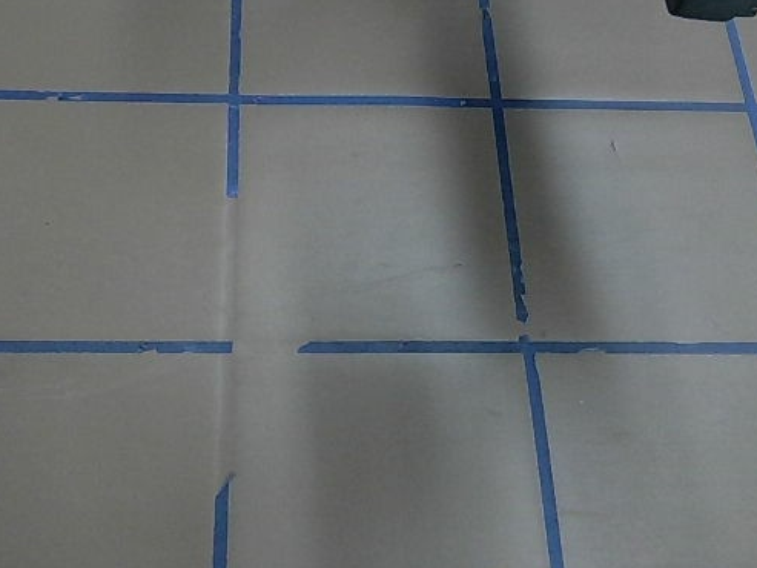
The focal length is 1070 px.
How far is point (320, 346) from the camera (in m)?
0.857
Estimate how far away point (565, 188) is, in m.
0.942
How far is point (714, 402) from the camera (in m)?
0.850
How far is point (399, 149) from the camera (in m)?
0.951
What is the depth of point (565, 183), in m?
0.943
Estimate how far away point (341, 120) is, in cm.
96.0
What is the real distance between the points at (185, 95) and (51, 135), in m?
0.123
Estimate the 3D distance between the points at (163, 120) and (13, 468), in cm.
32.3
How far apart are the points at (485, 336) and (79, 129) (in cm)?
39.5
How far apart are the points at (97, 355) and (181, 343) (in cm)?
6.6
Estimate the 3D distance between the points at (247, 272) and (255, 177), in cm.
9.3
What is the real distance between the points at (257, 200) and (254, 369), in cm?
15.2
